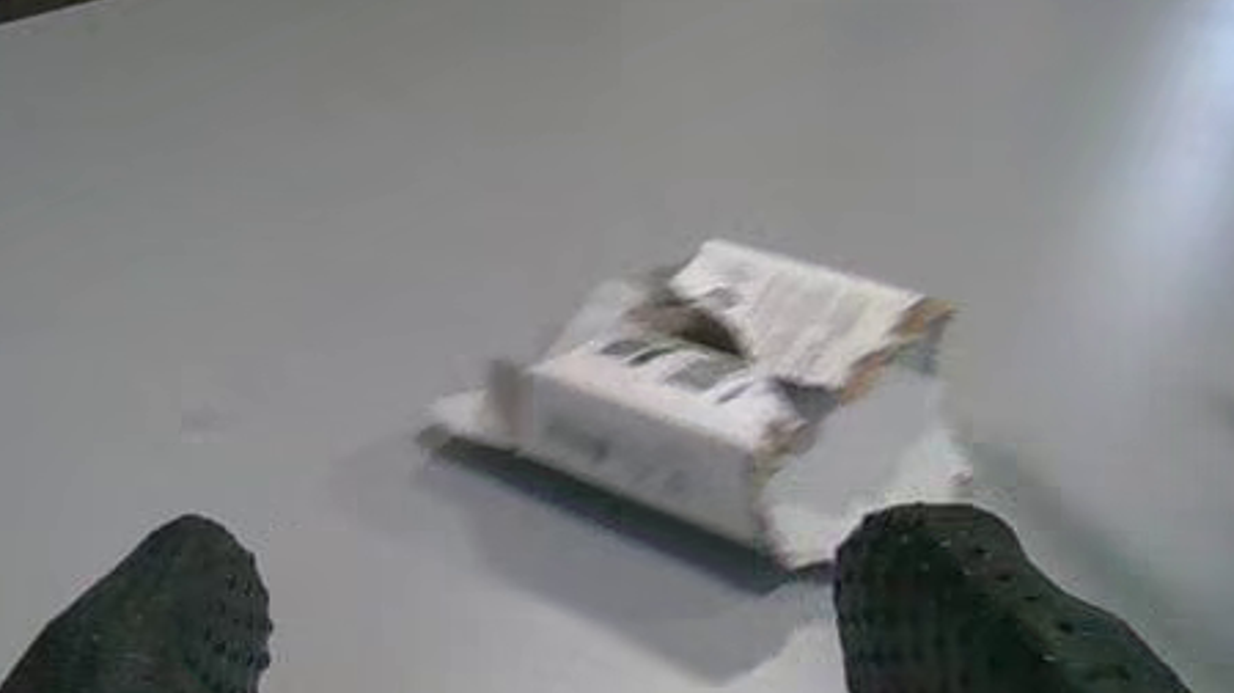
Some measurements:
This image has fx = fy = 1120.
Estimate the camera's range to the torn white cardboard box seen at (748, 391). Use a full sentence. The camera sees the torn white cardboard box seen at (748, 391) at a depth of 9.8 inches.
Could you tell me whether the torn white cardboard box seen at (748, 391) would fit into a gap 2 inches wide? (Y/N) N
